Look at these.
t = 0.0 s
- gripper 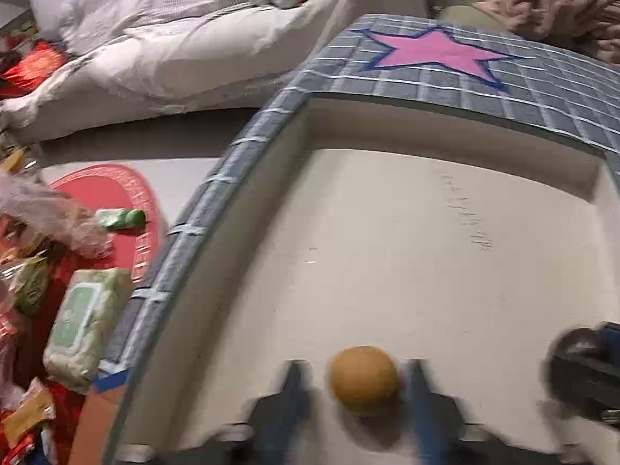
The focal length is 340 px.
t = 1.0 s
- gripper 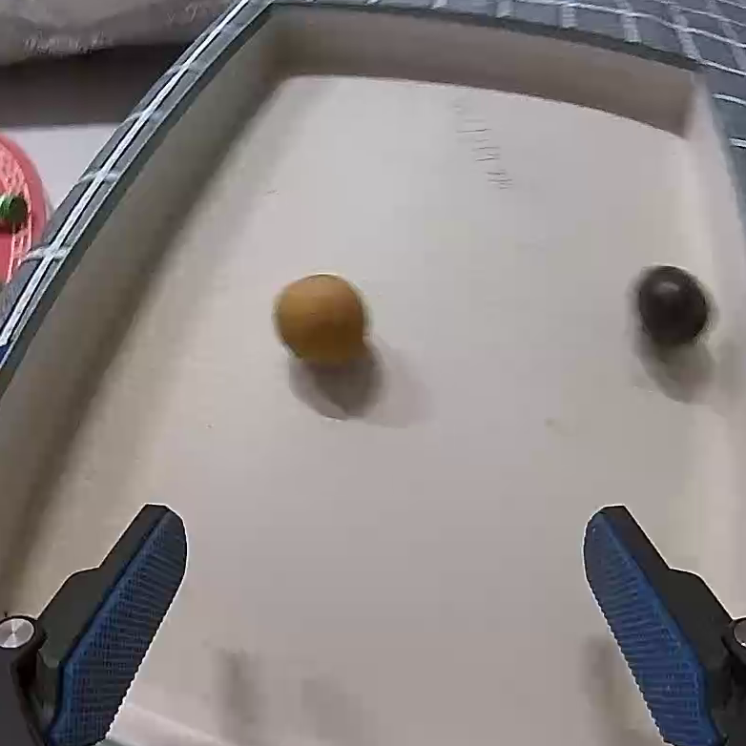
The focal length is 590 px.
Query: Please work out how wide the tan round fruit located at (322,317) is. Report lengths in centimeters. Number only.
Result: 2.6
